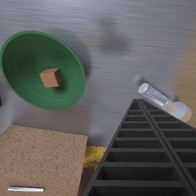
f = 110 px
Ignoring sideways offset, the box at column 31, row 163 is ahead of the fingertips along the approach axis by 4 centimeters.
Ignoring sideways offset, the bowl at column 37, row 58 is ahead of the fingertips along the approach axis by 11 centimeters.
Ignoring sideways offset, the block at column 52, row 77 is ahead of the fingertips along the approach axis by 8 centimeters.
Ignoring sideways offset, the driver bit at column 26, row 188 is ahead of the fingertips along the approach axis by 1 centimeter.
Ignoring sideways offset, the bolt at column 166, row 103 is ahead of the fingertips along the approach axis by 8 centimeters.
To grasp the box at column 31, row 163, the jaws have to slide left.
